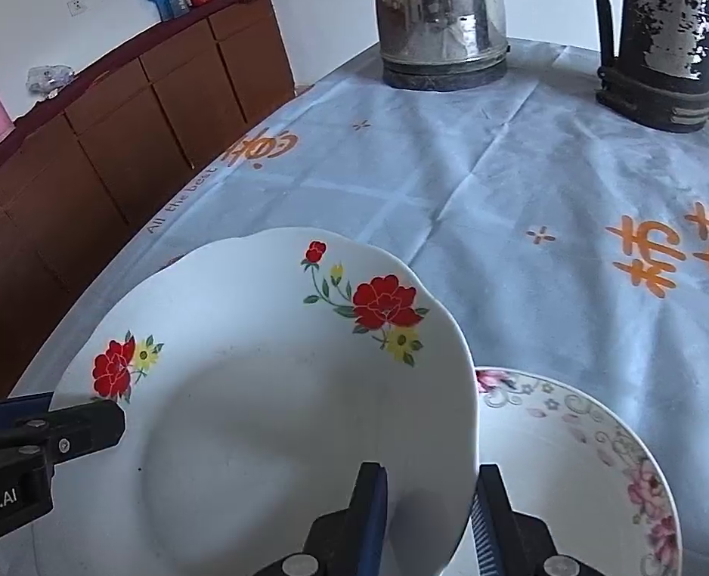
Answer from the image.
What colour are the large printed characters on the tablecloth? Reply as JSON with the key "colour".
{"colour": "orange"}
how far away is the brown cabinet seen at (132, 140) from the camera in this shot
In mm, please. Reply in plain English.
The camera is separated from the brown cabinet seen at (132, 140) by 1777 millimeters.
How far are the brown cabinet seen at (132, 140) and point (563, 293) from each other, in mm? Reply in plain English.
Going straight from the brown cabinet seen at (132, 140) to point (563, 293) covers 1975 millimeters.
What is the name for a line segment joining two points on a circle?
A line segment joining two points on a circle is called a chord.
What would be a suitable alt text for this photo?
Robot grippers reach over floral plates on a table covered with a printed cloth.
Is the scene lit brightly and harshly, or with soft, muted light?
Soft, muted light
